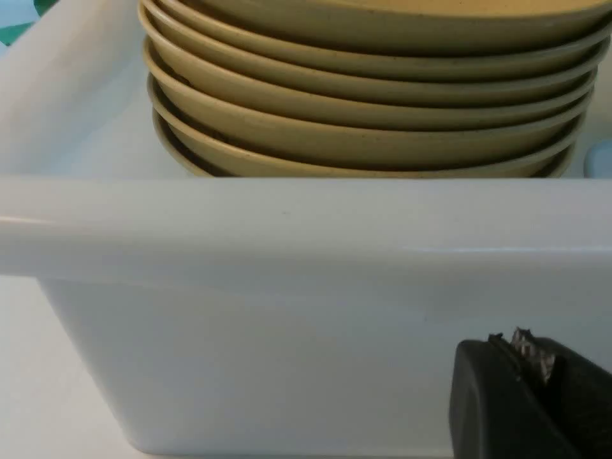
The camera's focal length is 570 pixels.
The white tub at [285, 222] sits 0.13 m from the camera.
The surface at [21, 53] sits 0.21 m from the camera.
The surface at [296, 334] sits 0.18 m from the camera.
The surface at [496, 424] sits 0.09 m from the camera.
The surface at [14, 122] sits 0.18 m from the camera.
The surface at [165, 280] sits 0.13 m from the camera.
